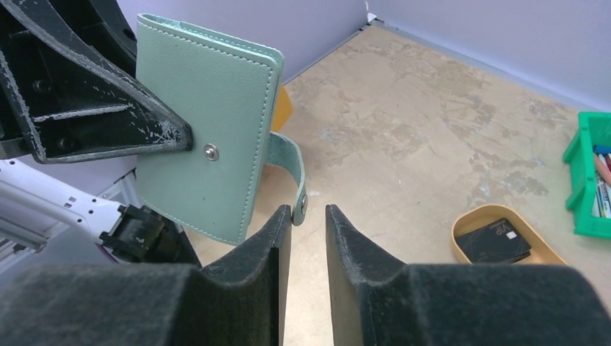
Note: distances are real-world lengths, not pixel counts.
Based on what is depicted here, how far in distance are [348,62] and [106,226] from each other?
64.2cm

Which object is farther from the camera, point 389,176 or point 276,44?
point 276,44

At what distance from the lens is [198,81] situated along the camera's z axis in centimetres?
14.3

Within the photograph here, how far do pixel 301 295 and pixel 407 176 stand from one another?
278 mm

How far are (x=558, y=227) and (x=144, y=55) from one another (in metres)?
0.56

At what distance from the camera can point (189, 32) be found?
139 mm

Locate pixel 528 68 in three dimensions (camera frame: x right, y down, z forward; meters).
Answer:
(0.433, -0.220, 0.617)

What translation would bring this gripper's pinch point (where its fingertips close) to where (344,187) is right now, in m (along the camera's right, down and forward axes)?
(0.064, 0.003, 0.442)

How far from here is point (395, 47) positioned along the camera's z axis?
2.573 feet

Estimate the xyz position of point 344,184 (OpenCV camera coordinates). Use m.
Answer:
(0.062, 0.011, 0.597)

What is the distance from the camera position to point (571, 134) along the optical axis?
53.2 cm

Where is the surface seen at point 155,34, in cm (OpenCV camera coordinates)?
(-7.1, -6.5, 14.1)

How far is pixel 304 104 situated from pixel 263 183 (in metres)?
0.23

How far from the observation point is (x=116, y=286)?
0.108 ft

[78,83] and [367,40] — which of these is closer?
[78,83]

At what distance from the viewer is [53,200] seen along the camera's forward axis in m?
0.45

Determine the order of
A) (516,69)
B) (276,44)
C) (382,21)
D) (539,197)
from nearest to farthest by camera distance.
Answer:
(539,197)
(516,69)
(276,44)
(382,21)

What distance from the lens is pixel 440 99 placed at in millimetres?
651

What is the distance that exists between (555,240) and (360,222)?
285 mm

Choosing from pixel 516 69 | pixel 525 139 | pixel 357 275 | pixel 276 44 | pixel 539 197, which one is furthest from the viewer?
pixel 276 44

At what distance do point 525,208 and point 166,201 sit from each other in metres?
0.52

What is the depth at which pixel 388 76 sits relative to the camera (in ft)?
2.41

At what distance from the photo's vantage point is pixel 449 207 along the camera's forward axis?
516 mm

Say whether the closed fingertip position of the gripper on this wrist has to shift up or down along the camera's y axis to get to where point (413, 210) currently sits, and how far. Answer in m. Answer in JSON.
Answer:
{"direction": "down", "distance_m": 0.040}

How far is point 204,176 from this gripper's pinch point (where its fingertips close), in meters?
0.06

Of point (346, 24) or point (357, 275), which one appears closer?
point (357, 275)

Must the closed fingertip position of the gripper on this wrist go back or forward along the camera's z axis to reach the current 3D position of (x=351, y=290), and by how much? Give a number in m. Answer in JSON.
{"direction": "back", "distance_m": 0.090}
